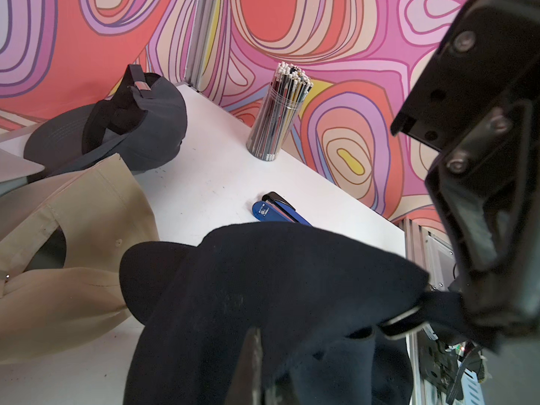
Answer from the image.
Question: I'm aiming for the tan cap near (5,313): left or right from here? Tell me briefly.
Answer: Hmm, left.

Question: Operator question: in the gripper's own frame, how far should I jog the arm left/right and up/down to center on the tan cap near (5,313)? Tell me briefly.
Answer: The gripper should go 6.9 inches left and 2.2 inches down.

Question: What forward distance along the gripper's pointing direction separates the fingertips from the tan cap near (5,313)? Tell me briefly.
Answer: 2.3 inches ahead.

